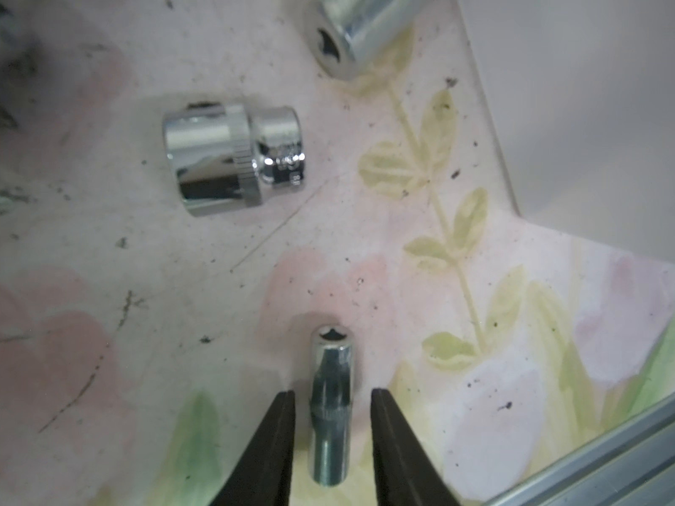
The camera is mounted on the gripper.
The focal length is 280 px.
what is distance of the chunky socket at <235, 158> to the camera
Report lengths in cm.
6.2
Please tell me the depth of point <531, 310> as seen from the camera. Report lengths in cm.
12.6
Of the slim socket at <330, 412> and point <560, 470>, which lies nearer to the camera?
slim socket at <330, 412>
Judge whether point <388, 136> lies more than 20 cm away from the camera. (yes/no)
No.
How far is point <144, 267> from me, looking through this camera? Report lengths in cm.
8.2
